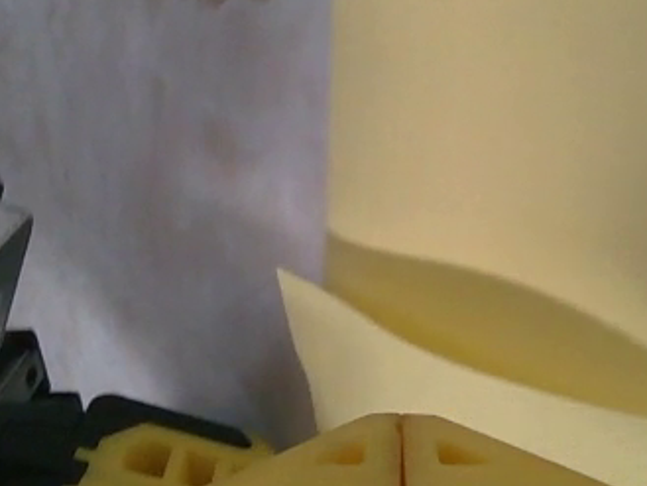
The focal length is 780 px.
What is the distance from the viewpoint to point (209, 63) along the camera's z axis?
0.704 feet

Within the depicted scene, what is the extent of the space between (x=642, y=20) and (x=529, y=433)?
2.86 inches

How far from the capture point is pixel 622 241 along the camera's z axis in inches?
4.52

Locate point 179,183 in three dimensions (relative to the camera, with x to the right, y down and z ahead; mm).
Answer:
(-43, -18, 239)

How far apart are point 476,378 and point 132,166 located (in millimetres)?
161

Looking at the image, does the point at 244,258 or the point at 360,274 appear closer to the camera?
the point at 360,274

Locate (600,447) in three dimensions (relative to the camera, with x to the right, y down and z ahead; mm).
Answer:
(45, 33, 124)

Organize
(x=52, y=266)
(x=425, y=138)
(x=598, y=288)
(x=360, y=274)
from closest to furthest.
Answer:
1. (x=598, y=288)
2. (x=425, y=138)
3. (x=360, y=274)
4. (x=52, y=266)

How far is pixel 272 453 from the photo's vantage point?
7.76 inches

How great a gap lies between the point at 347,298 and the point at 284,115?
0.154 ft

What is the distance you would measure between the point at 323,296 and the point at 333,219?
0.019 metres

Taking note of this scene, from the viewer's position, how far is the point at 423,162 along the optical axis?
14.8 centimetres

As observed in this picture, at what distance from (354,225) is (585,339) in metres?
0.061

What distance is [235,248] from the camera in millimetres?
215

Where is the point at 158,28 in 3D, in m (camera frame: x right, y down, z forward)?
(-0.051, -0.066, 0.238)

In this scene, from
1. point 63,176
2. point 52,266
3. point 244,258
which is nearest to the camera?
point 244,258

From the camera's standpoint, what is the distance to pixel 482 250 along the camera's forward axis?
0.456ft

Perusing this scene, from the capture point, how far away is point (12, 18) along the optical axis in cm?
36.6

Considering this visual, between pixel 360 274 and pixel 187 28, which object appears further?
pixel 187 28

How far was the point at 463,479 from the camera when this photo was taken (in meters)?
0.075

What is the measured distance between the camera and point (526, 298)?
0.434 ft

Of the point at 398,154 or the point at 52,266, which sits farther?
the point at 52,266

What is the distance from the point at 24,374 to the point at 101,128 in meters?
0.105
